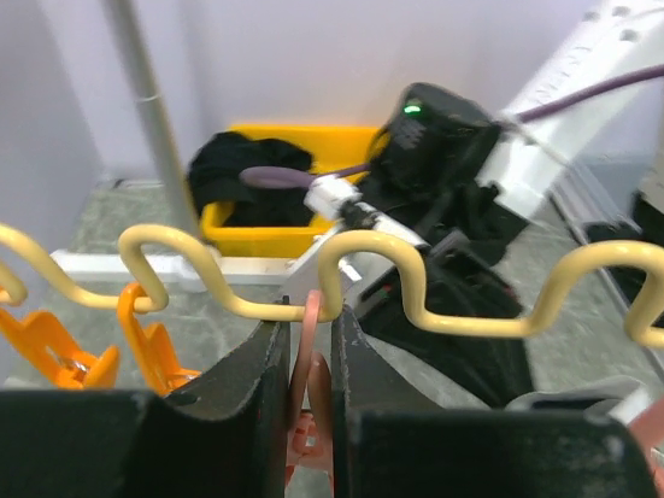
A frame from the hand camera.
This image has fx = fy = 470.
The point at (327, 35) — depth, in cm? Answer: Roughly 65.7 cm from the viewpoint.
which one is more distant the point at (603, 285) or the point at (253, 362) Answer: That's the point at (603, 285).
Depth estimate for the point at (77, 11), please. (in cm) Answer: I'd estimate 60.9 cm.
